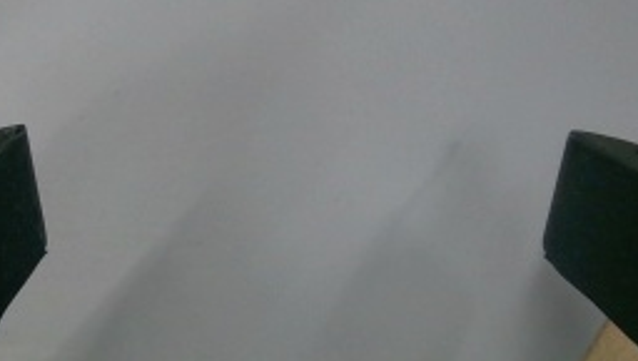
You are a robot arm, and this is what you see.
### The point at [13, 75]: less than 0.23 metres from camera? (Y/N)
Y

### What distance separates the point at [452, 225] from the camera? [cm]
12.4 centimetres

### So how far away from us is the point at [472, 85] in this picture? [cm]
14.0 centimetres

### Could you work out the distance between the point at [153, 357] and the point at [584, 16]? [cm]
13.7 centimetres

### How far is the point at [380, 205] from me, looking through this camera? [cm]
12.5 centimetres

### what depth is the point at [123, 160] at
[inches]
5.1 inches

